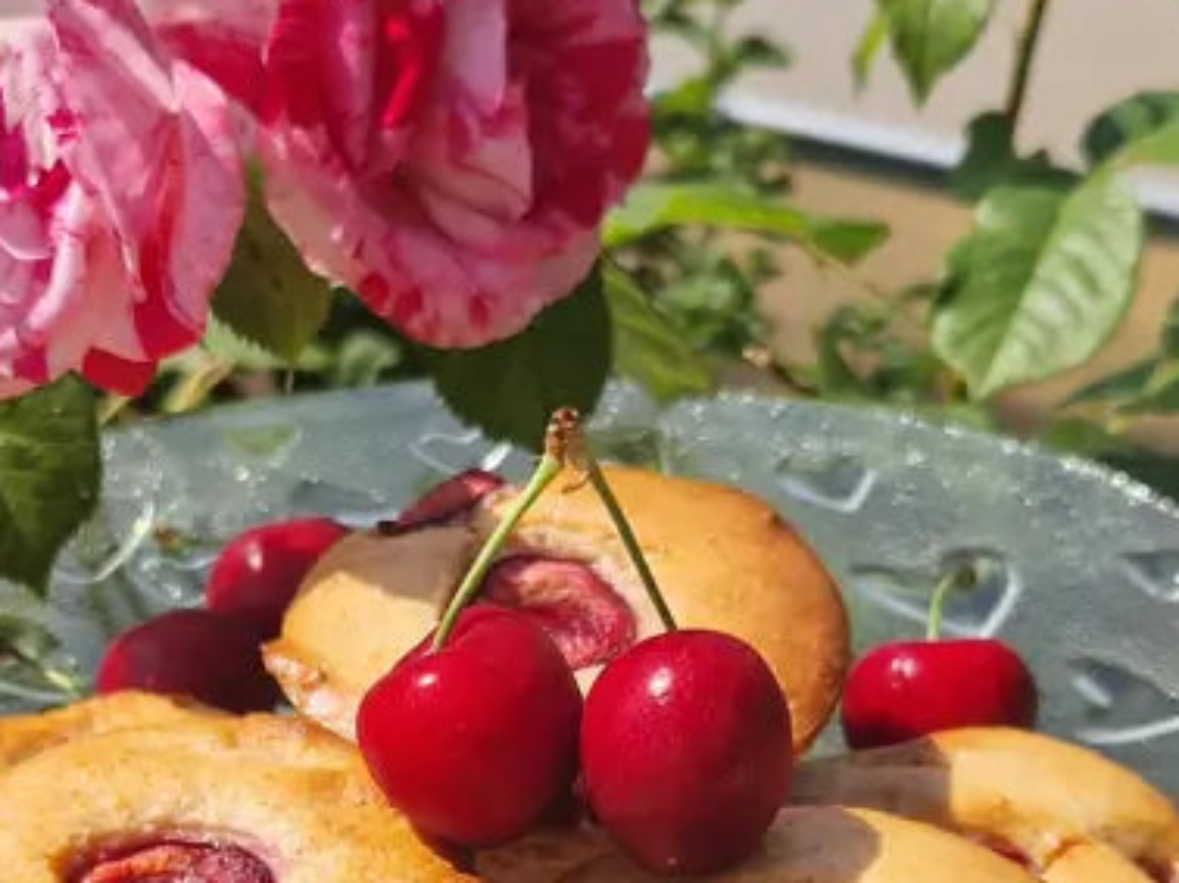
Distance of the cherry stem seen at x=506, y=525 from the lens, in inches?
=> 12.4 in
